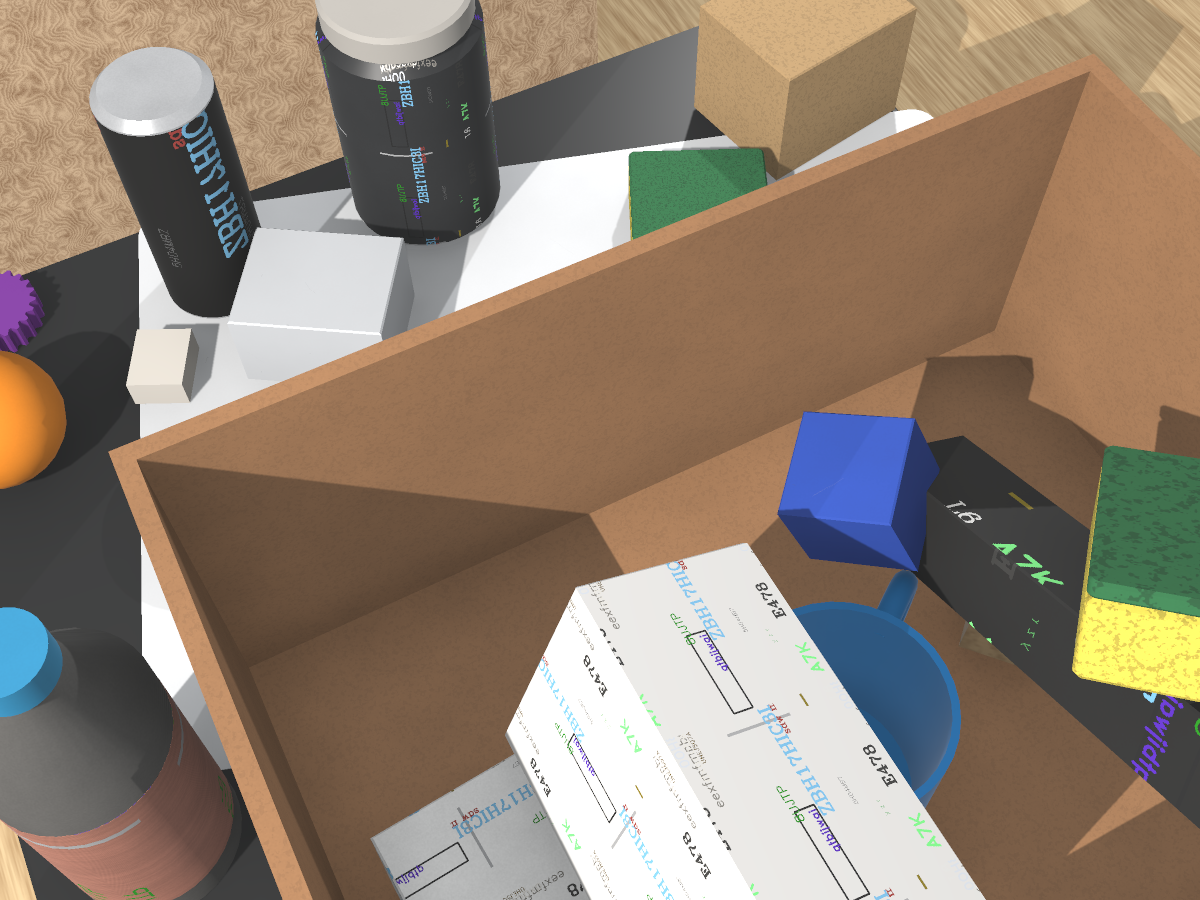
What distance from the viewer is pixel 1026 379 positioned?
68.0 centimetres

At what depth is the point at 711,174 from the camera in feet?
2.358

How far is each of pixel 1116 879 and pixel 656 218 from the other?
0.364 metres

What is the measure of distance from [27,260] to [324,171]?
435mm

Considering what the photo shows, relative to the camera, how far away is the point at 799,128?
28.76 inches

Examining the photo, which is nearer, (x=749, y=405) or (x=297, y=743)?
(x=297, y=743)

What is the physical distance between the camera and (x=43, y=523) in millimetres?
647

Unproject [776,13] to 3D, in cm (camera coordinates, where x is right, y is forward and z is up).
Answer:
(8.9, 71.9, 22.1)

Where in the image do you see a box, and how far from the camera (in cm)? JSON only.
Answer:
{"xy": [317, 299], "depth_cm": 65.7}

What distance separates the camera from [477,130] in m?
0.681

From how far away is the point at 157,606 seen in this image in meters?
0.623

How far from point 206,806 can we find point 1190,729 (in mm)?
341

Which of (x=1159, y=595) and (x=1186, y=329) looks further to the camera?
(x=1186, y=329)

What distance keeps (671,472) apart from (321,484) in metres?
0.185

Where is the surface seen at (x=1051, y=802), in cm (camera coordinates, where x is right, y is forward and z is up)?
(18.1, 56.9, -14.1)

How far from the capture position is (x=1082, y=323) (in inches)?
24.67

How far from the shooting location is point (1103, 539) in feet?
1.469

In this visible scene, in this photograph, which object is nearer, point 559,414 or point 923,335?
point 559,414
